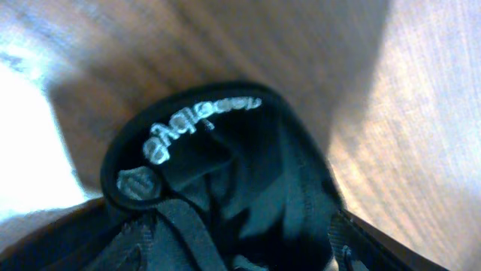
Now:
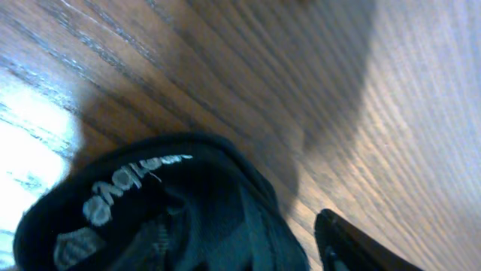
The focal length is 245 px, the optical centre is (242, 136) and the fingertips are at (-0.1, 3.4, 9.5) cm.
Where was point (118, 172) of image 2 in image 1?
[175, 116]
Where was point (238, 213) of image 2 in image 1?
[276, 167]
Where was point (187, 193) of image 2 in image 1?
[235, 143]
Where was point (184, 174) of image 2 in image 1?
[234, 123]
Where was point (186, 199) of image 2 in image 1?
[234, 148]
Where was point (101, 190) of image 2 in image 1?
[159, 132]
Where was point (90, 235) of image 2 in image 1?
[148, 173]
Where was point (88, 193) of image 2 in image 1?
[146, 134]
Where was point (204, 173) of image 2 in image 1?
[252, 124]
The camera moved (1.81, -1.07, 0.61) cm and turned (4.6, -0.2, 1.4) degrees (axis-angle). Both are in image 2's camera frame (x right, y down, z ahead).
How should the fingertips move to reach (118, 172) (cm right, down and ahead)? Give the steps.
In image 1: (175, 116)
Lens distortion: small
Without the rotation = (175, 116) rotated by (-4.6, 0.2, -1.4) degrees = (176, 137)
Disparity in x = 176 − 118 = 58 px
Pixels from centre = 176 − 242 = -66 px
Depth = (focal length × move right − pixels from centre × move ahead) ÷ disparity = (245 × 1.81 − (-66) × 0.61) ÷ 58 = (443.45 − (-40.26)) ÷ 58 = 483.71 ÷ 58 = 8.3 cm
Right of the camera = (x − centre x) × depth ÷ focal length = (118 − 242) × 8.3 ÷ 245 = -4.2 cm
Down from the camera = (y − centre y) × depth ÷ focal length = (172 − 136) × 8.3 ÷ 245 = 1.2 cm
From the fingertips = (right, down, depth) − fingertips = (-4.2, 1.2, 8.3) − (-0.1, 3.4, 9.5) = (-4.1, -2.2, -1.2) cm
Between the fingers? no
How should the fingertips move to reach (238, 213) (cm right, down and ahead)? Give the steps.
In image 1: (276, 167)
Lens distortion: small
Without the rotation = (276, 167) rotated by (-4.6, 0.2, -1.4) degrees = (278, 186)
Disparity in x = 278 − 238 = 40 px
Pixels from centre = 278 − 242 = 36 px
Depth = (focal length × move right − pixels from centre × move ahead) ÷ disparity = (245 × 1.81 − 36 × 0.61) ÷ 40 = (443.45 − 21.96) ÷ 40 = 421.49 ÷ 40 = 10.5 cm
Right of the camera = (x − centre x) × depth ÷ focal length = (238 − 242) × 10.5 ÷ 245 = -0.2 cm
Down from the camera = (y − centre y) × depth ÷ focal length = (213 − 136) × 10.5 ÷ 245 = 3.3 cm
From the fingertips = (right, down, depth) − fingertips = (-0.2, 3.3, 10.5) − (-0.1, 3.4, 9.5) = (-0.1, -0.1, 1.0) cm
Between the fingers? maybe
